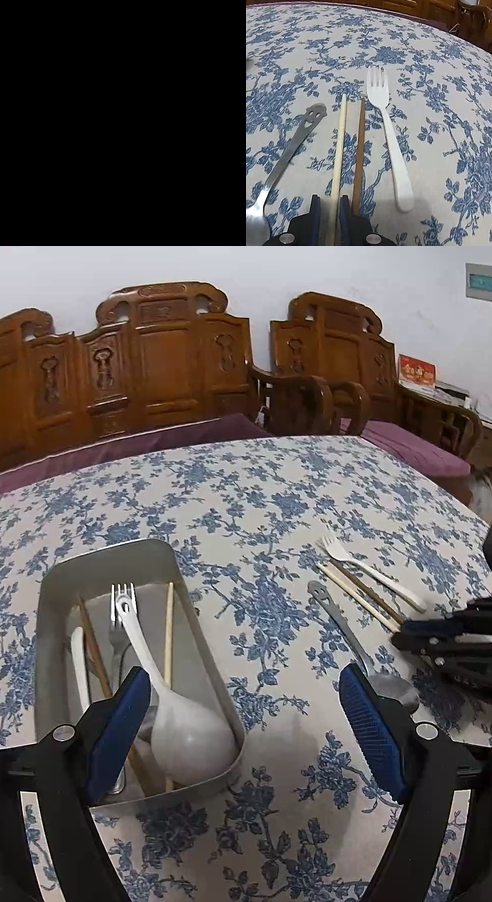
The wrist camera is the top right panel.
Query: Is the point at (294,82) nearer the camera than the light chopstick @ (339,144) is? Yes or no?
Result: no
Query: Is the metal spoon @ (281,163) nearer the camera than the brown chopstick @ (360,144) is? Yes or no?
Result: yes
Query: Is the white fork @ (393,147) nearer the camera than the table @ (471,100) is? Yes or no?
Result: yes
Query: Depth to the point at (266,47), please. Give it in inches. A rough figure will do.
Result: About 10 in from the camera.
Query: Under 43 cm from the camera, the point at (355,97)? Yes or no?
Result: yes
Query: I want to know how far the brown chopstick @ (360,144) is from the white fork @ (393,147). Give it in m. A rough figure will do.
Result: I get 0.03 m.
